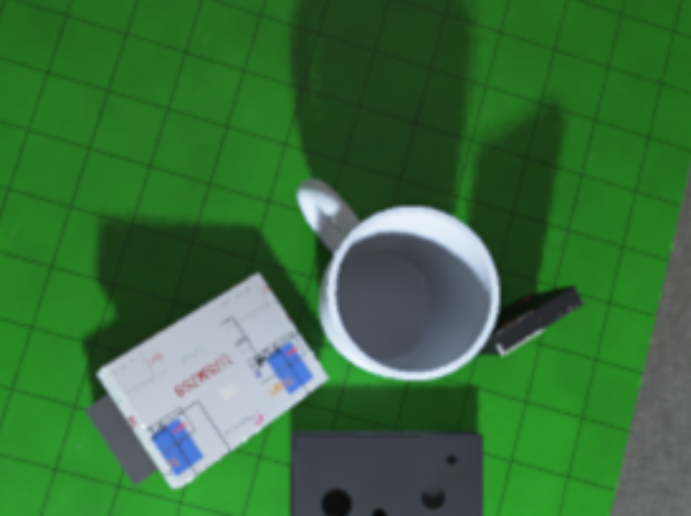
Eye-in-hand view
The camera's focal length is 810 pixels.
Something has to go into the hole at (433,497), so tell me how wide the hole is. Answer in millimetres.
13
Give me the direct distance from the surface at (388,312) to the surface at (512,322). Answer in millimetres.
80
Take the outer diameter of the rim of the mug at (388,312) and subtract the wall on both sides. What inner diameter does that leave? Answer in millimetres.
71
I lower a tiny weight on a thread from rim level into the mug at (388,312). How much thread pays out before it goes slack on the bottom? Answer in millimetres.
88
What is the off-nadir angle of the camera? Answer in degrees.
11
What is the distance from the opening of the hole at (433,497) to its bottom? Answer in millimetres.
5
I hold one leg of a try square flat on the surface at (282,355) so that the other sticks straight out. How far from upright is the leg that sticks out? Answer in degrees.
21
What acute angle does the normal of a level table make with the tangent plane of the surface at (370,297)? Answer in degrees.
90
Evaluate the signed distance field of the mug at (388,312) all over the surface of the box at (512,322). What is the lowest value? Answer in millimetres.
8
